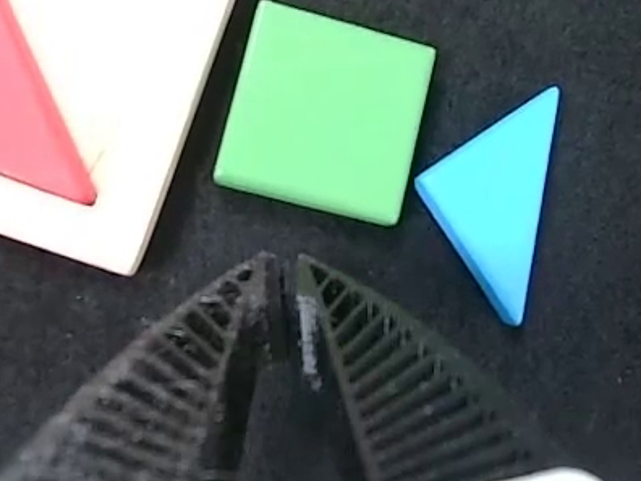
> ok so the point at <356, 318> and the green square seen at <326, 112>, which one is further away from the camera in this shot
The green square seen at <326, 112>.
> ok so the point at <4, 276> and the point at <483, 421>, which one is further away from the camera in this shot
The point at <4, 276>.
> ok so the point at <178, 38> and the point at <568, 478>, which one is further away from the camera in this shot
The point at <178, 38>.
> At what distance from the camera does the point at <141, 131> appear? No need to be exact.
About 14 centimeters.
> What's the 3D distance the green square seen at <326, 112> to the point at <141, 131>? No need to be exact.
About 4 centimeters.
> Work out how far the point at <421, 72> is from the camera's viewpoint. No need to be exact.
About 14 centimeters.
